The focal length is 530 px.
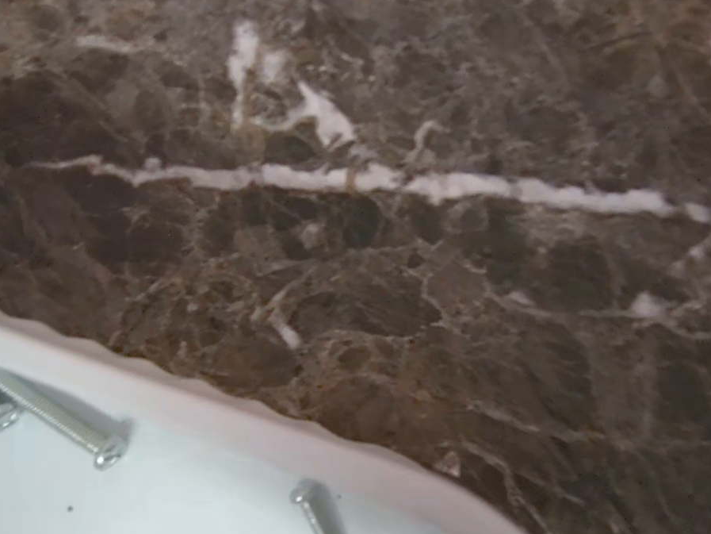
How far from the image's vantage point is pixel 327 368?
143mm

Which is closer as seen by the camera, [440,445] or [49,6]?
[440,445]

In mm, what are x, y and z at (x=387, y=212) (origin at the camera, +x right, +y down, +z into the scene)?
(8, -13, 148)

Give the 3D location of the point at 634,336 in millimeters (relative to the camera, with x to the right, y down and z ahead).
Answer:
(71, 17, 140)

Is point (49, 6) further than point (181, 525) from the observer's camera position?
Yes

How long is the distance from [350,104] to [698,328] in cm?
10.6

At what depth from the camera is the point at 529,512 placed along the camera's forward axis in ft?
0.45

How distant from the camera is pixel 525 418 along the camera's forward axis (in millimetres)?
139

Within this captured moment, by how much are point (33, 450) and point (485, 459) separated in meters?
0.12

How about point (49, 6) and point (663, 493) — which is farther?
point (49, 6)

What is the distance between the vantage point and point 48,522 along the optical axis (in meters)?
0.14

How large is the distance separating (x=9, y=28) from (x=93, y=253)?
6.8 cm

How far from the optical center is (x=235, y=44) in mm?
156

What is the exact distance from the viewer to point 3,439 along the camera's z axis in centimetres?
14.3

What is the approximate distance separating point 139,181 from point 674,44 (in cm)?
14.7

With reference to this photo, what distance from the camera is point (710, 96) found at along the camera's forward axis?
14.6 centimetres

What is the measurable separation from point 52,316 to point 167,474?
0.179 ft

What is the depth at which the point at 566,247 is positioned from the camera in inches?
5.65

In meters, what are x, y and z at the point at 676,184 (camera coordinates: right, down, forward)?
(0.082, -0.019, 0.144)

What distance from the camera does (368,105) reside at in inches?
5.96

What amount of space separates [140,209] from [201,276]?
25mm
